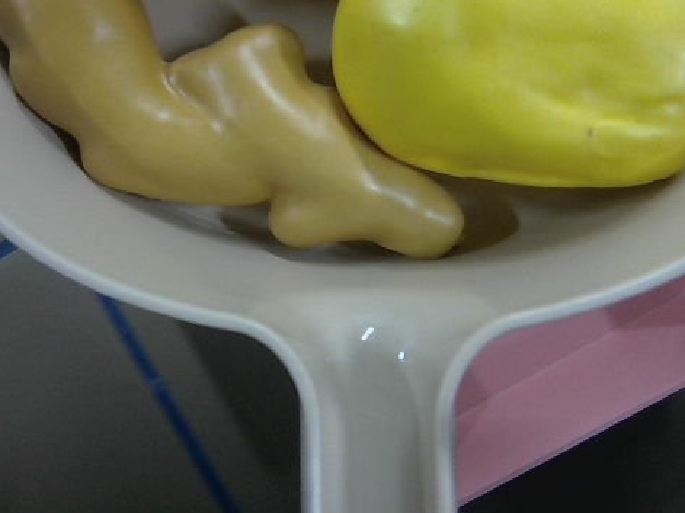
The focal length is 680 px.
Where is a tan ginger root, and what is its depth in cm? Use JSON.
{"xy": [229, 125], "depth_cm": 16.4}
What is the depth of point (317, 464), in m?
0.132
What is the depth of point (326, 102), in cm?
16.4
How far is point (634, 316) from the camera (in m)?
0.442
